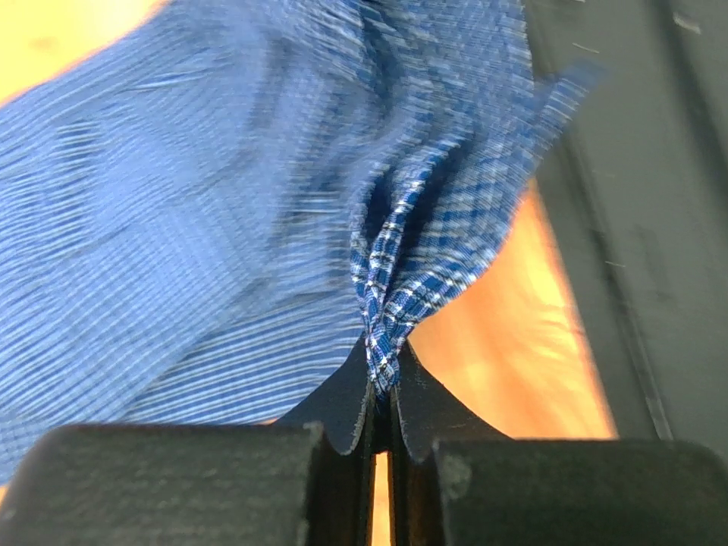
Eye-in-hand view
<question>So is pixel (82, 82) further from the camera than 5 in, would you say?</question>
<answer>Yes.</answer>
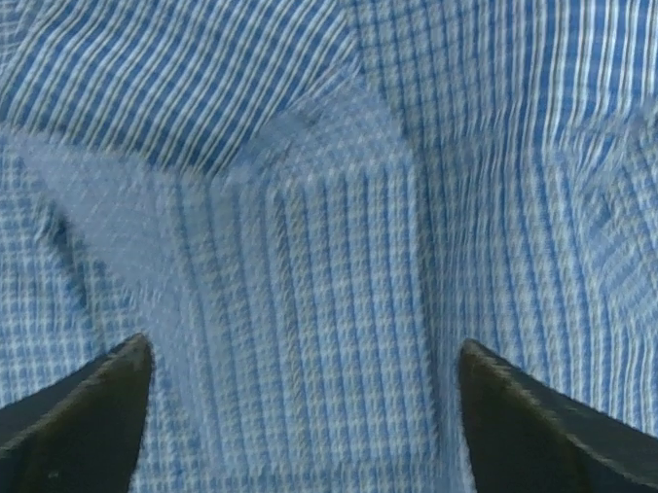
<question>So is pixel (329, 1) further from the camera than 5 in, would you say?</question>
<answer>Yes.</answer>
